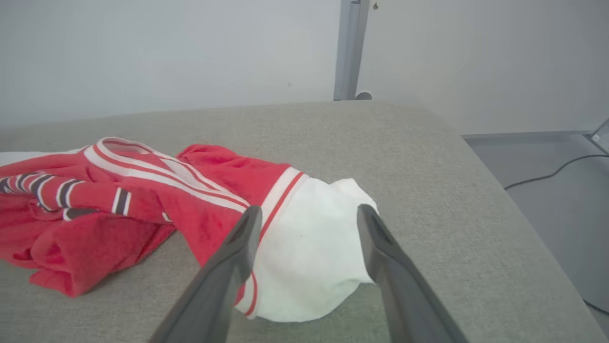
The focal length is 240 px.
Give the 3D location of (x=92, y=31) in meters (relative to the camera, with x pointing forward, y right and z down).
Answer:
(0.399, -0.379, -0.248)

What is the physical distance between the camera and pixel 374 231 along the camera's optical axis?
8.9cm

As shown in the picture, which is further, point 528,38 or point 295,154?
point 528,38

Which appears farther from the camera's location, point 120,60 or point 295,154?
point 120,60

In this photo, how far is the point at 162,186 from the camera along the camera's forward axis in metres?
0.16

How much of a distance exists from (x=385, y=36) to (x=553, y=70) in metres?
0.51

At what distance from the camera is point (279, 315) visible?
0.15 metres

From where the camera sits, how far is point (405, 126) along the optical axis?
331 mm

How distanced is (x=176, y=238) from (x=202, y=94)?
0.40 meters

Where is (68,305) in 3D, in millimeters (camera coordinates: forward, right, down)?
(170, -182, 105)

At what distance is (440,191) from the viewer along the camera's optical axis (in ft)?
0.83

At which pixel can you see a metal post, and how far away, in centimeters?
(349,47), 49.9 centimeters

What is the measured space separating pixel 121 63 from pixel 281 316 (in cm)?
54.4

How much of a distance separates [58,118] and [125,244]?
21.65 inches

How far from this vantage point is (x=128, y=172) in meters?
0.16

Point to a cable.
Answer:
(553, 174)

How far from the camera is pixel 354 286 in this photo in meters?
0.16

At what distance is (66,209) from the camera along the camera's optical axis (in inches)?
5.91

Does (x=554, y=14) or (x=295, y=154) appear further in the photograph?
(x=554, y=14)
